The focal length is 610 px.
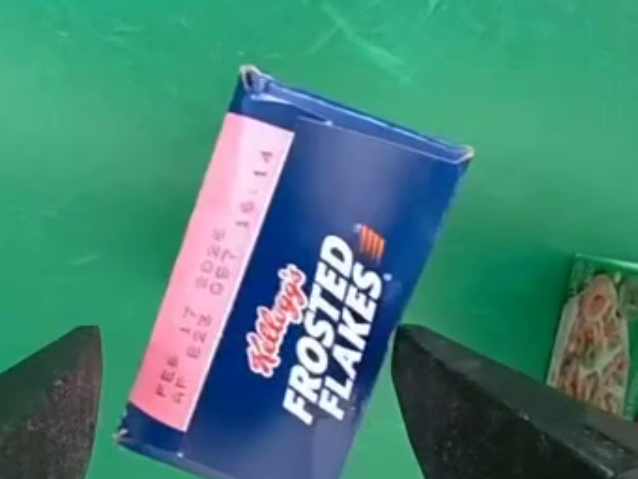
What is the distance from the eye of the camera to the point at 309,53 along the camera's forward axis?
0.733 ft

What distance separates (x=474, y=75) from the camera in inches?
9.01

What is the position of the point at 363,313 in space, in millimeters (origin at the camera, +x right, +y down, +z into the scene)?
(7, 13, 112)

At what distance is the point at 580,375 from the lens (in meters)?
0.219

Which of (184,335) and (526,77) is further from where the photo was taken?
(526,77)

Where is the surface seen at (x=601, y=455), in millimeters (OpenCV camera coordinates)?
(28, 22, 68)

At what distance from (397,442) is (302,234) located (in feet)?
0.511

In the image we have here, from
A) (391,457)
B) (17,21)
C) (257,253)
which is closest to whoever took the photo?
(257,253)

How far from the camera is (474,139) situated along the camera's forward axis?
231 mm

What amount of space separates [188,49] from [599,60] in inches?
5.60

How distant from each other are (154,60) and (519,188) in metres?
0.138

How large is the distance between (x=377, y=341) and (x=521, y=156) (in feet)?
0.464

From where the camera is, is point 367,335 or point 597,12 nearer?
point 367,335

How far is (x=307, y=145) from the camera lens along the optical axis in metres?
0.109

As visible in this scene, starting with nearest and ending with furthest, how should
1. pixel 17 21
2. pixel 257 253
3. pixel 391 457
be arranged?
pixel 257 253 → pixel 17 21 → pixel 391 457

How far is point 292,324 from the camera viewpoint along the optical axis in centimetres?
11.1

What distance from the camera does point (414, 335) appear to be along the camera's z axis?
0.103 metres

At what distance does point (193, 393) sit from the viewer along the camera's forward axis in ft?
0.360

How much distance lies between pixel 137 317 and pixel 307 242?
0.138 metres

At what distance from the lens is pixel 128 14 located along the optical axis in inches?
8.54

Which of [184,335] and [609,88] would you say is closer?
[184,335]

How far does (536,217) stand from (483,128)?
0.037 meters

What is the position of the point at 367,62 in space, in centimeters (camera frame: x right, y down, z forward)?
(1.6, -6.2, 22.5)
